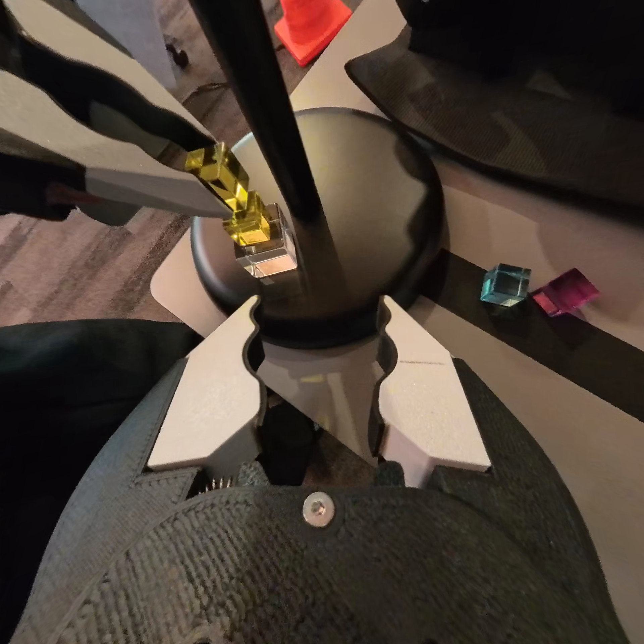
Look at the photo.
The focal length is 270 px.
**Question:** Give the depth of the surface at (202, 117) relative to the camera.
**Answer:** roughly 51.1 in

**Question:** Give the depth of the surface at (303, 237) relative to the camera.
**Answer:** roughly 9.2 in

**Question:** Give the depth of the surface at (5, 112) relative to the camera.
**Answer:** roughly 3.8 in

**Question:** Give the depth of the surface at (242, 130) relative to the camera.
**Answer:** roughly 48.7 in

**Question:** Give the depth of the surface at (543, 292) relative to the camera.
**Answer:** roughly 8.4 in

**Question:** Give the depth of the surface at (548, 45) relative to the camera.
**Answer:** roughly 9.3 in

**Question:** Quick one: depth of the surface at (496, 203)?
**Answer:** roughly 9.8 in

